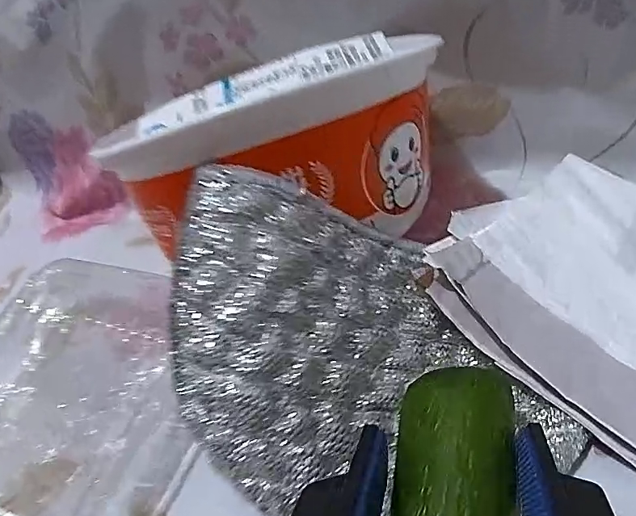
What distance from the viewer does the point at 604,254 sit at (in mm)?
183

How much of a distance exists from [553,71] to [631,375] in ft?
0.493

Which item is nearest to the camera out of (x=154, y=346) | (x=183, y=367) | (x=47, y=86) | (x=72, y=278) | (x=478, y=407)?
(x=478, y=407)

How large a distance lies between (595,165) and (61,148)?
36.1 cm

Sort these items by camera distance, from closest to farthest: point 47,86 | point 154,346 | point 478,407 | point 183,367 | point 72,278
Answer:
point 478,407 < point 183,367 < point 154,346 < point 72,278 < point 47,86

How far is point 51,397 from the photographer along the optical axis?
0.630ft

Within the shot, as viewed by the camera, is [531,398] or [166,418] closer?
[531,398]

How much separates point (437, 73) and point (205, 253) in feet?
0.531

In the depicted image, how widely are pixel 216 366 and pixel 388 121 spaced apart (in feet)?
0.296

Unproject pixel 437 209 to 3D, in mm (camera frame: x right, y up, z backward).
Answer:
(55, 23, -229)

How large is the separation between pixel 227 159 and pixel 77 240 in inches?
8.85

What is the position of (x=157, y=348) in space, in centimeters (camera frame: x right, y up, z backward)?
(-6.7, -3.4, -19.5)

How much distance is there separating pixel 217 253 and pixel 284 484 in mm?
63

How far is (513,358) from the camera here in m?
0.140

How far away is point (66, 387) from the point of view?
0.194 m

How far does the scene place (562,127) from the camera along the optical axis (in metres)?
0.227

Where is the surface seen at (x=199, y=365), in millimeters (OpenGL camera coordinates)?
(-32, -27, -128)

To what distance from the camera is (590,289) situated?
0.171m

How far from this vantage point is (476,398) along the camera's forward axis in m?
0.110

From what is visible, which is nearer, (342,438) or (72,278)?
(342,438)

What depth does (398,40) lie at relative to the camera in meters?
0.194

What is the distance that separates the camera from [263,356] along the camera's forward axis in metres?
0.128
